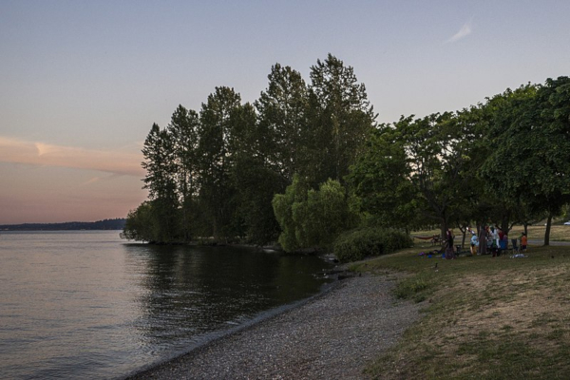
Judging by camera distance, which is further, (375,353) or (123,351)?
(123,351)

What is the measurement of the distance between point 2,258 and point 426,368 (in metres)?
86.1

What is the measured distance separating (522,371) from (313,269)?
41.1 m

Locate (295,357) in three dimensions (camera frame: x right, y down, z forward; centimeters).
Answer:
(37, 561, 1545)

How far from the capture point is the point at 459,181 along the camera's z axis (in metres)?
40.9

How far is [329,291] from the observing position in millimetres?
33281

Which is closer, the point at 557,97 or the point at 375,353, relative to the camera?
the point at 375,353

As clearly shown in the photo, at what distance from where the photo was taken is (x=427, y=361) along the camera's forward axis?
460 inches

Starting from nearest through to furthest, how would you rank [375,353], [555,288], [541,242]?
1. [375,353]
2. [555,288]
3. [541,242]

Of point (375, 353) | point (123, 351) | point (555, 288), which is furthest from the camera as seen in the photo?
point (123, 351)

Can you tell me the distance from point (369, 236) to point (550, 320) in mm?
41063

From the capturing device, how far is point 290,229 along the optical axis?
241 feet

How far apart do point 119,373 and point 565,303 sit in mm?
15690

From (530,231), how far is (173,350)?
72.7 m

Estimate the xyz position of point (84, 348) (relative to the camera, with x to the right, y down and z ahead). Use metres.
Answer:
(-9.16, 7.21, 21.03)

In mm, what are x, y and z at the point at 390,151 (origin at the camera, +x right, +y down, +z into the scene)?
(9712, -3528, 42312)

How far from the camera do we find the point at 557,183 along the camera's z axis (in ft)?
90.0

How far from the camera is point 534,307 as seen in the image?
15055 millimetres

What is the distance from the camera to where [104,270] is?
191ft

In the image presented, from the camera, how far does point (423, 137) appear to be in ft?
138

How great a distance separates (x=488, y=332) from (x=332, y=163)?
6674 cm

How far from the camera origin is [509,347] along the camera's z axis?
1151 centimetres

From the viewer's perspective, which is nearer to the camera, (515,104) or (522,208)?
(515,104)
